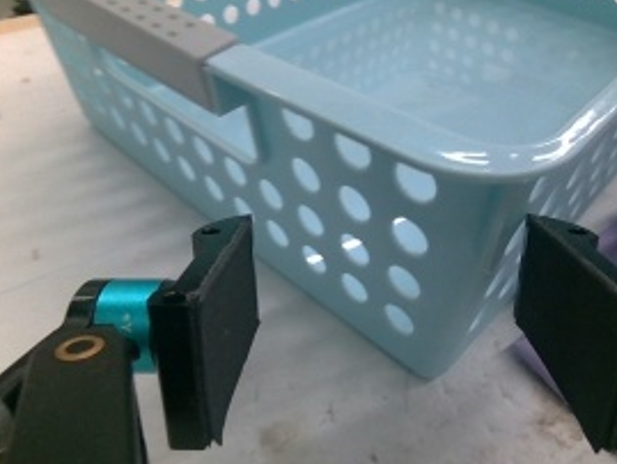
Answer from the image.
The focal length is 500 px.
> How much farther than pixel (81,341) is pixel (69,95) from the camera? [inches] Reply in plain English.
Pixel (69,95) sits deeper in the scene than pixel (81,341), by 7.2 in.
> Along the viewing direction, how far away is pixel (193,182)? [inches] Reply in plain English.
In this image, the depth of pixel (193,182) is roughly 7.0 in.
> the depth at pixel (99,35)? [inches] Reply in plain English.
From the viewpoint of this photo, pixel (99,35) is 5.6 in away.
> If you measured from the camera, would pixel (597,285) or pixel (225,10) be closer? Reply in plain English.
Checking pixel (597,285) against pixel (225,10), the one with less depth is pixel (597,285).
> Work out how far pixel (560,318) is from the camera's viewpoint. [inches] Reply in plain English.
The distance from the camera to pixel (560,318) is 3.3 in.
